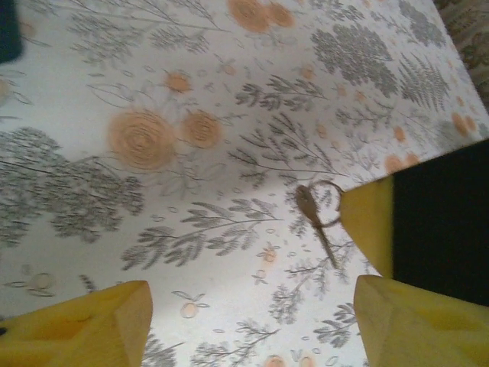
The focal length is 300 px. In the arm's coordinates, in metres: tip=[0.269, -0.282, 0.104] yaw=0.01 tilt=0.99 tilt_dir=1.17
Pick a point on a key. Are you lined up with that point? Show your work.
Key: pixel (309, 205)
Going straight down, the gripper lands at: (169, 302)
Gap right in the image ≈ 0.106 m
Gap up in the image ≈ 0.073 m
Image right, in the arm's axes = (cos(yaw), sin(yaw)) = (cos(0.01), sin(0.01)) = (1.000, 0.010)
Image up, in the arm's axes = (-sin(yaw), cos(yaw)) = (-0.010, 1.000)
Move = gap right × image right + gap up × image up = 0.106 × (1.000, 0.010) + 0.073 × (-0.010, 1.000) = (0.105, 0.074) m
Target = tip + move = (0.269, -0.282) + (0.105, 0.074) = (0.374, -0.208) m
Distance to move = √(0.105² + 0.074²) = 0.128 m
Lined up (within 0.02 m)? 0.128 ≥ 0.02, so no
